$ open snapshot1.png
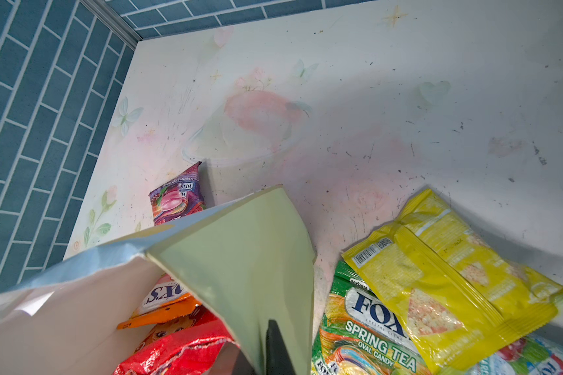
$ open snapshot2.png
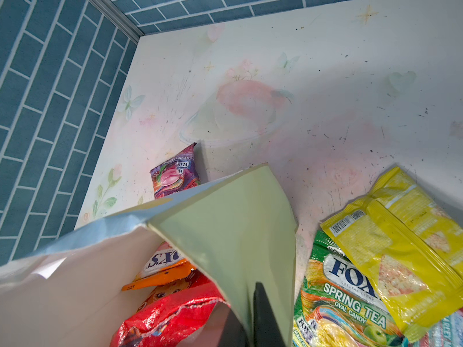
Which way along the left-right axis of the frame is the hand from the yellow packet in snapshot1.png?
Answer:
left
